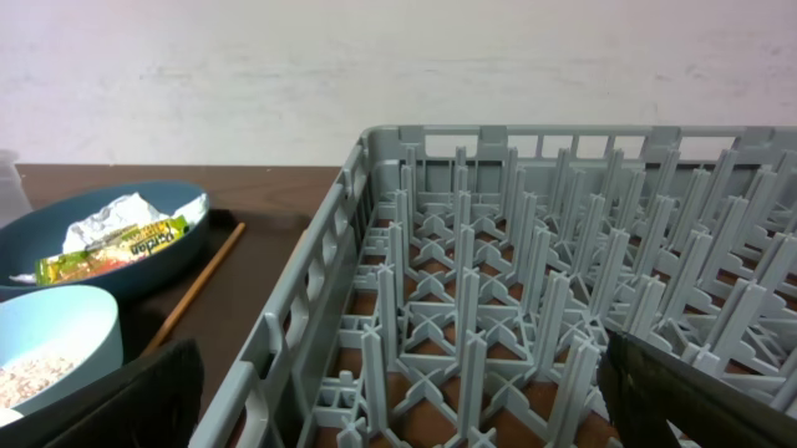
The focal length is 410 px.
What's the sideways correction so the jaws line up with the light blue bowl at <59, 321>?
26.0 cm left

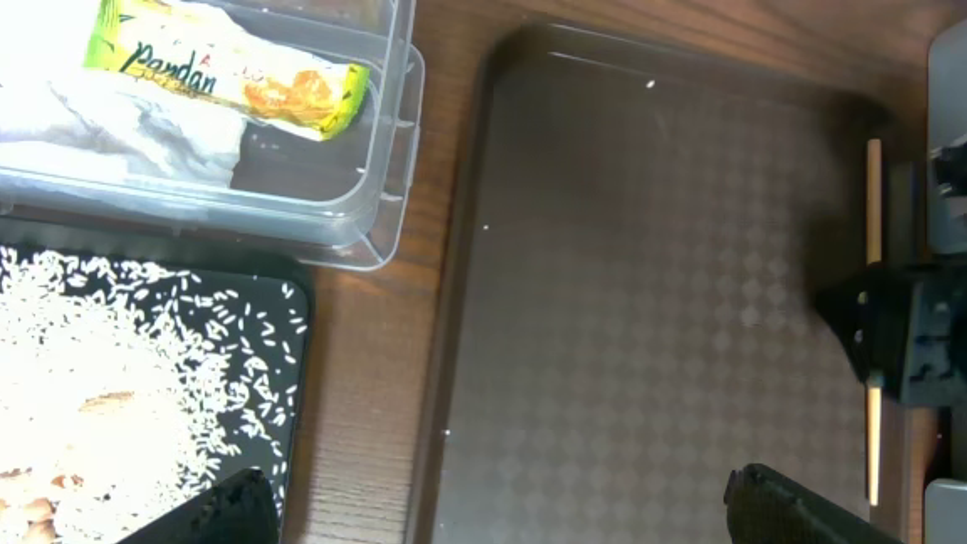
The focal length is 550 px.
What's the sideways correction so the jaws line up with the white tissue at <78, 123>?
20.9 cm left

